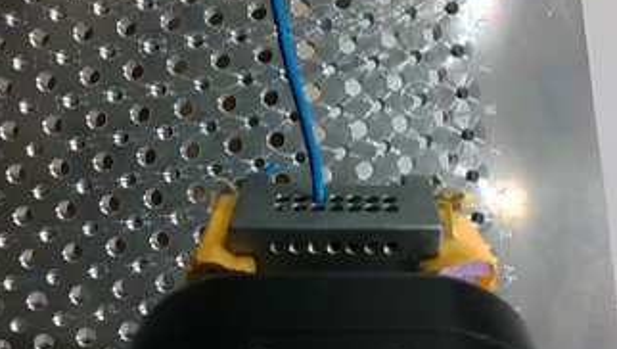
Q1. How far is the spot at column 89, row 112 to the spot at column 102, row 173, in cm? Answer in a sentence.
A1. In the real scene, the spot at column 89, row 112 and the spot at column 102, row 173 are separated by 3.0 cm, point to point.

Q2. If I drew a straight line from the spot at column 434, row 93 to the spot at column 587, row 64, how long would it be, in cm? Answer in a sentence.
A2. Taking depth into account, the spot at column 434, row 93 and the spot at column 587, row 64 are 7.8 cm apart.

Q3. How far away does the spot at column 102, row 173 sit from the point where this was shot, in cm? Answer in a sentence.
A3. The depth of the spot at column 102, row 173 is 28.4 cm.

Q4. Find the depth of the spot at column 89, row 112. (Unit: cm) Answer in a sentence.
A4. The depth at the spot at column 89, row 112 is 28.4 cm.

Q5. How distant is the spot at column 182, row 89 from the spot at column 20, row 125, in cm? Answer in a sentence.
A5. The segment joining the spot at column 20, row 125 and the spot at column 182, row 89 has a length of 7.9 cm.

